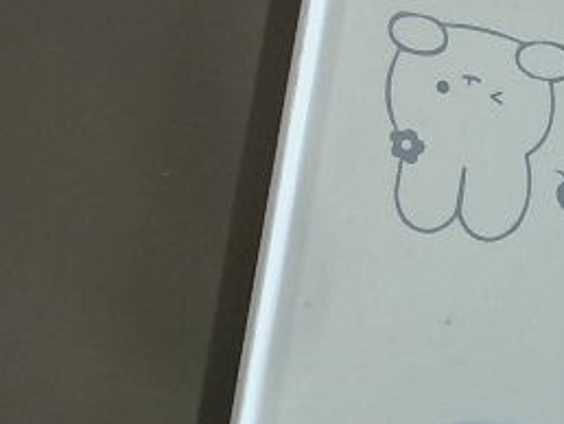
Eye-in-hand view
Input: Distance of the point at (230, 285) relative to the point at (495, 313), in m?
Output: around 0.079 m
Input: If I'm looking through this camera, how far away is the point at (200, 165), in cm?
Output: around 28.5 cm
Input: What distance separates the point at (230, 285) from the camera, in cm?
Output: around 28.7 cm
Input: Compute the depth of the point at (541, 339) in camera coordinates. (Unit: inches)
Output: around 12.1 in
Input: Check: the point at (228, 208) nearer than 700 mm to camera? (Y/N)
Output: Y
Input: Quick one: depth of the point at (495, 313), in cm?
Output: around 30.4 cm
